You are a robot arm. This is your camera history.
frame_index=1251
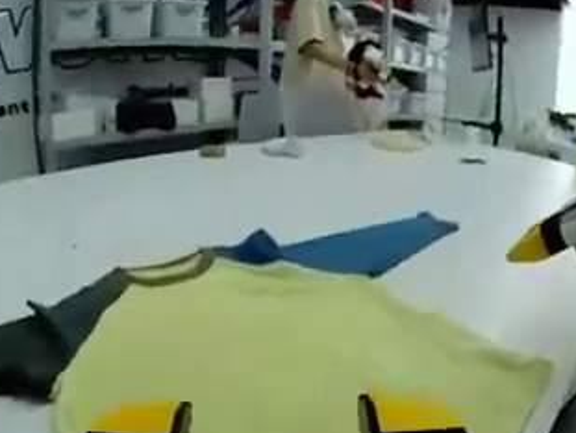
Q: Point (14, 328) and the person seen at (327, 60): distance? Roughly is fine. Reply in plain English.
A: Around 1.6 m, point to point.
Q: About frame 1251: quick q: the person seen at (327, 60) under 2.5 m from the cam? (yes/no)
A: Yes.
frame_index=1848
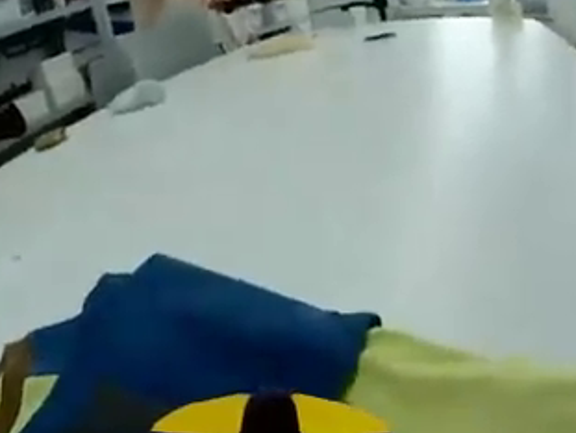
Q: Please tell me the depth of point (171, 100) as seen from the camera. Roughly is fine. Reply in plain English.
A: Roughly 0.8 m from the viewpoint.
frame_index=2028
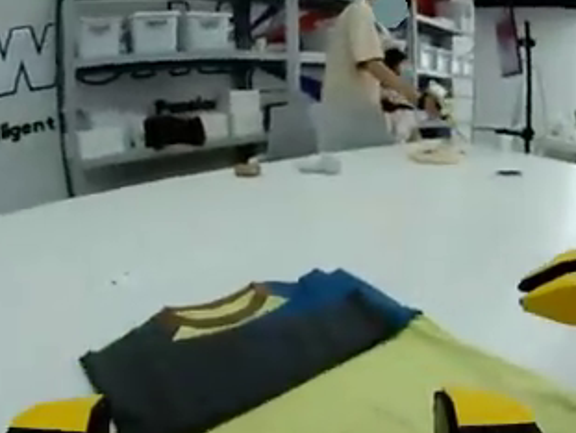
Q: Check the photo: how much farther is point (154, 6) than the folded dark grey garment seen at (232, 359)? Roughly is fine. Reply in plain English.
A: Roughly 2.1 m farther from the camera.
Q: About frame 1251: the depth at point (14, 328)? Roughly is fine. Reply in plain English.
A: I'd estimate 0.3 m.
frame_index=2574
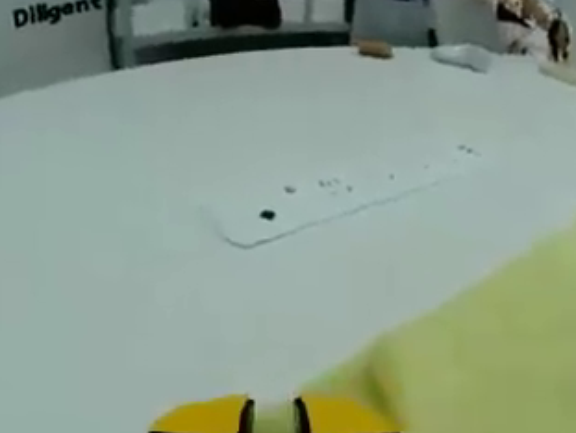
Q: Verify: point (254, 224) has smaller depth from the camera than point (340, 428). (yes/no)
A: No.
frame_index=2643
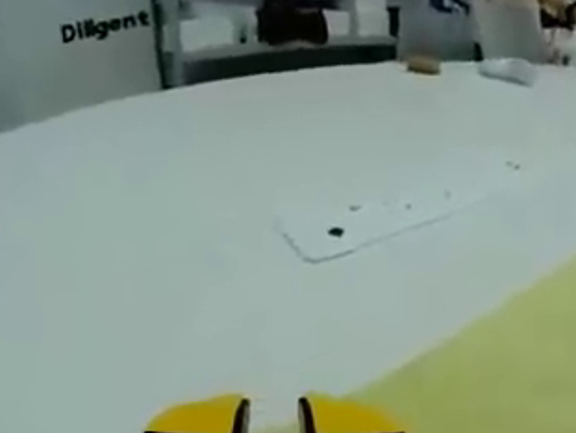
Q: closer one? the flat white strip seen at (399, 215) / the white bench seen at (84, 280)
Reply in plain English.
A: The white bench is closer.
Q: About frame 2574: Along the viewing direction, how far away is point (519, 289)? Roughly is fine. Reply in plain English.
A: 0.2 m.
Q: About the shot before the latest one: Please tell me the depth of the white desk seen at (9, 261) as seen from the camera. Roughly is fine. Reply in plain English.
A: Roughly 0.2 m from the viewpoint.
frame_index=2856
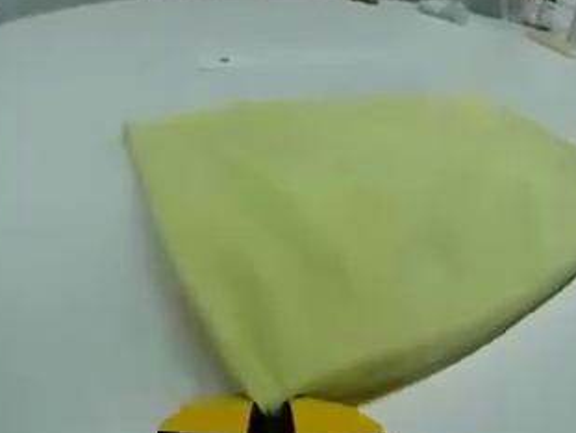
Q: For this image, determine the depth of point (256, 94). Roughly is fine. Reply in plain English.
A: Point (256, 94) sits about 0.3 m away.
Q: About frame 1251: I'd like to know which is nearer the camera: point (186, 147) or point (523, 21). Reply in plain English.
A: Point (186, 147), by the look of it.
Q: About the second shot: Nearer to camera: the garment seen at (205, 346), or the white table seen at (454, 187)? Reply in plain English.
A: the garment
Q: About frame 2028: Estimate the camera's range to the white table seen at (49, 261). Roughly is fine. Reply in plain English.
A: Close to 0.6 m.
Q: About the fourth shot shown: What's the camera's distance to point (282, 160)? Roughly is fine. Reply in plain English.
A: 0.3 m from the camera.
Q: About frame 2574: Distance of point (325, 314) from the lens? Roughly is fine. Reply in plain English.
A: Roughly 0.2 m.
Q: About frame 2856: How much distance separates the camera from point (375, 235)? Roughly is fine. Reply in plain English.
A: Roughly 0.2 m.
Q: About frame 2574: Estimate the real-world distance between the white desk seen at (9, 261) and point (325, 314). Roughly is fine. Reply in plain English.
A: They're about 0.2 m apart.
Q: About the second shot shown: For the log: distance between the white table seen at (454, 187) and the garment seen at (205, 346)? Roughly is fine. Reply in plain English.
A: Close to 0.2 m.
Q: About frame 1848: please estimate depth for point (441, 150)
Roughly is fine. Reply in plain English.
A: 0.3 m from the camera.
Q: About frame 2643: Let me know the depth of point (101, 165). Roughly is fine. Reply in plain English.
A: About 0.4 m from the camera.
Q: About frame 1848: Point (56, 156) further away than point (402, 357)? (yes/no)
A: Yes.
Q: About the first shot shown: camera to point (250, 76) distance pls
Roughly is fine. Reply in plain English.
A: Close to 3.2 m.
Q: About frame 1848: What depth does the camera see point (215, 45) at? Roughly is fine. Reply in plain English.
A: Point (215, 45) sits about 1.4 m away.
